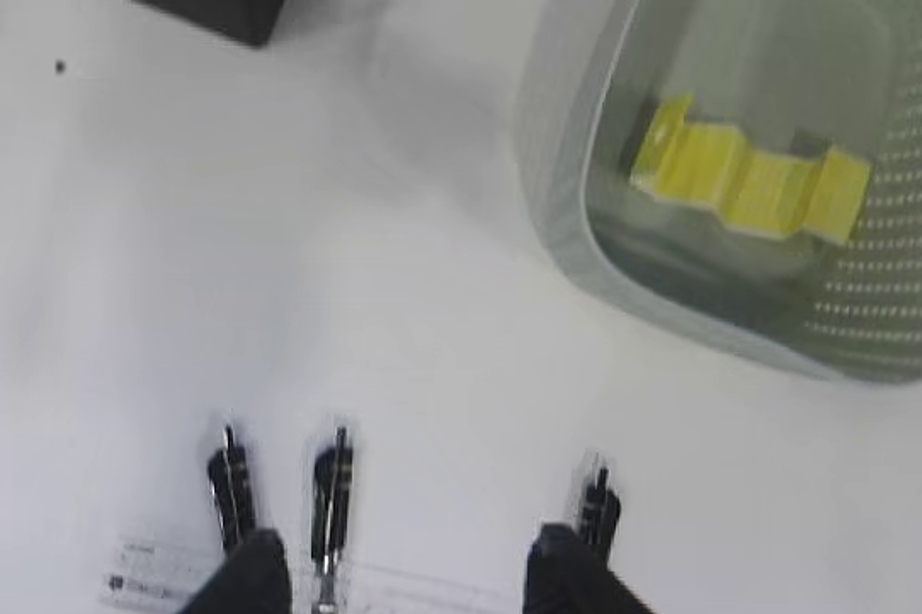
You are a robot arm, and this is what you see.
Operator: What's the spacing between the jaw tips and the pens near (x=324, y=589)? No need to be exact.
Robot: 9 in
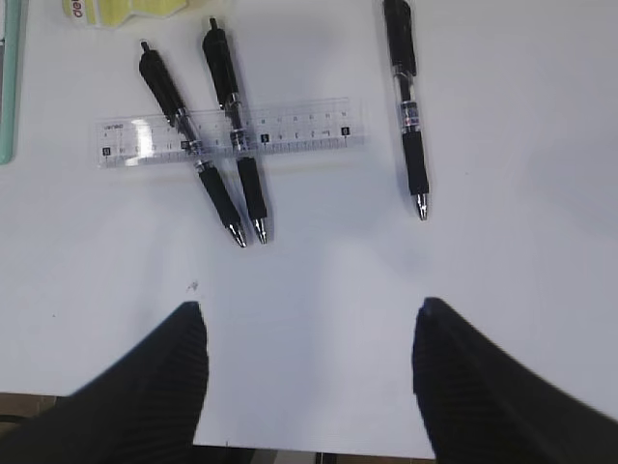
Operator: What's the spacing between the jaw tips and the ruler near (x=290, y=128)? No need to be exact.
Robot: 8 in
